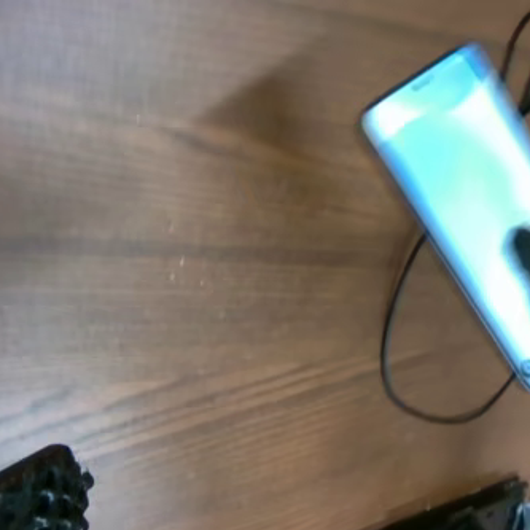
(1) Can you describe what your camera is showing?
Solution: A smartphone with a bright bluish screen lies on a brown wooden surface with a thin black cable beside it, and dark gripper parts show at the bottom corners.
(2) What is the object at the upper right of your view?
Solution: A smartphone
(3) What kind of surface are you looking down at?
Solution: Brown wood-grain surface
(4) For alignment with the phone at 476,207, how should the TCP move across and up or down in its own frame?
Solution: 0.068 m right and 0.000 m up to line up with the phone at 476,207.
(5) How much reach is still needed along the approach axis to get level with the phone at 476,207?
Solution: 0.160 m from the fingertips.
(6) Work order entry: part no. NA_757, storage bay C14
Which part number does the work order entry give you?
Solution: The part number is NA_757.
